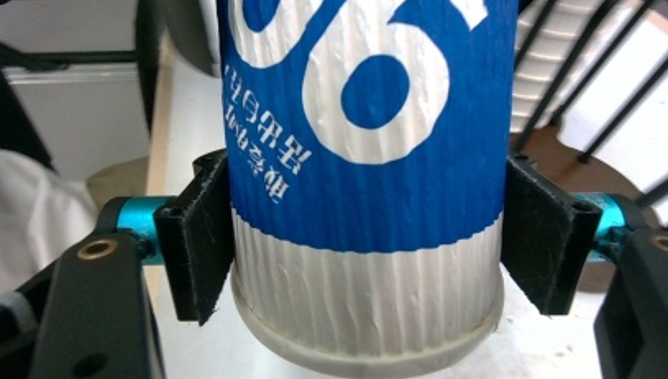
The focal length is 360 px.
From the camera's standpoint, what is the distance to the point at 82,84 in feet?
4.174

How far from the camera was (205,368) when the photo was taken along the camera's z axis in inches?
6.59

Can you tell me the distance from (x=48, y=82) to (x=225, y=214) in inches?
62.77

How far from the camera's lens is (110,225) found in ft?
0.266

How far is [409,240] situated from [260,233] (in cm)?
3.2

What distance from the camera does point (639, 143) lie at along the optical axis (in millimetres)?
282

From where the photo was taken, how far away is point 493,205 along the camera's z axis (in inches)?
3.21

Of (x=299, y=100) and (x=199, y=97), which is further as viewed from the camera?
(x=199, y=97)

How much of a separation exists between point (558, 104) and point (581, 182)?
5.8 centimetres

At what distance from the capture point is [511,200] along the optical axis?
9.5 centimetres

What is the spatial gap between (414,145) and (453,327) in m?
0.043

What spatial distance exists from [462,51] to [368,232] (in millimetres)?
38

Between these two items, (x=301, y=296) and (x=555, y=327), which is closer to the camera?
(x=301, y=296)

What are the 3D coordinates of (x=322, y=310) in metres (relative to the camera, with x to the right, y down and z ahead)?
(-0.002, 0.026, 0.076)

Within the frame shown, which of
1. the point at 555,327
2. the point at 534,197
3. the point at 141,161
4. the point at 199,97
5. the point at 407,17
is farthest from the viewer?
the point at 141,161

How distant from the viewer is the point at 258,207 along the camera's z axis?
0.078 m

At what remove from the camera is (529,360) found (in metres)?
0.179

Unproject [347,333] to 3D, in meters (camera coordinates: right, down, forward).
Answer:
(0.003, 0.031, 0.075)

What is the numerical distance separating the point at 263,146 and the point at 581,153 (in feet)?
0.840

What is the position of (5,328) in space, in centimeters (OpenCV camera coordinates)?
(-5.8, 2.5, 6.2)

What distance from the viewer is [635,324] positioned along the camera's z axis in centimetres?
6.5

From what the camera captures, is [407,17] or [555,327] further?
[555,327]

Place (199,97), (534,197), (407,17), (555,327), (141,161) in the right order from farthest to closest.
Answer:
(141,161)
(199,97)
(555,327)
(534,197)
(407,17)
